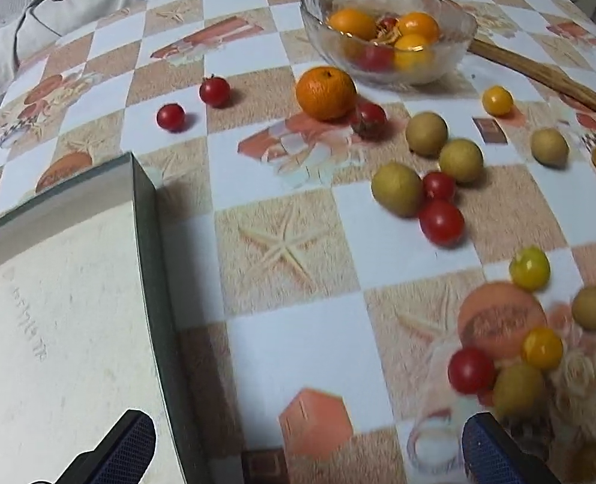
Guess how far point (553, 325) is from the lens.
(1) 16 cm
(2) 23 cm
(3) 11 cm
Answer: 1
Nearer to camera: point (217, 406), or point (234, 109)?
(1) point (217, 406)
(2) point (234, 109)
Answer: 1
Tell me if point (407, 406) is farther away than point (553, 283).
(1) Yes
(2) No
Answer: 2
